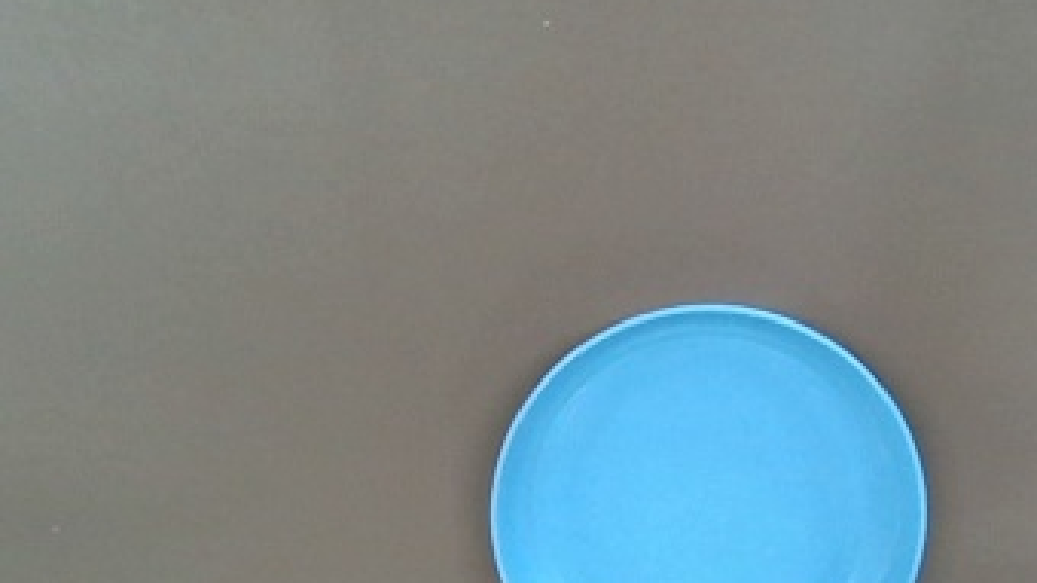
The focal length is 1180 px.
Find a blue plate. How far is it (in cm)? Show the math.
Location: (712, 483)
Edge pixels: (492, 514), (925, 514)
Size in the image = 925 - 492 = 433 px
Real size: about 20.1 cm
Depth = focal length * real size / size in the image = 1180 * 20.1 / 433 = 54.8 cm
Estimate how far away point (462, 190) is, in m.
0.534
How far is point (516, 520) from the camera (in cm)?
55.3
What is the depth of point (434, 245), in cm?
54.0
